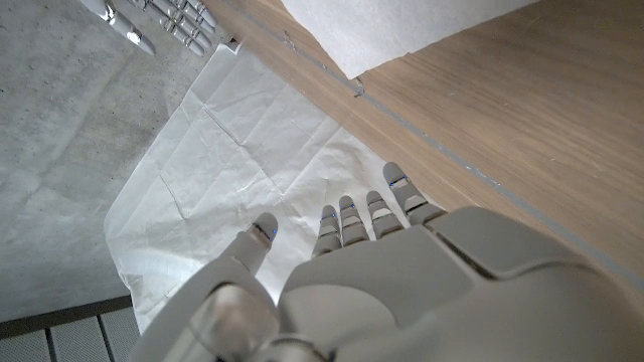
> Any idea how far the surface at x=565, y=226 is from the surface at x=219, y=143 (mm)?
813 mm
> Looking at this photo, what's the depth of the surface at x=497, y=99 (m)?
0.160 m
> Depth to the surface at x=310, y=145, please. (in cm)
64.3 cm
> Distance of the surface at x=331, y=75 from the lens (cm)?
37.8 cm
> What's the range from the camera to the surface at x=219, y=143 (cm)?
76.5 cm
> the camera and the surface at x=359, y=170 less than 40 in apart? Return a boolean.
True
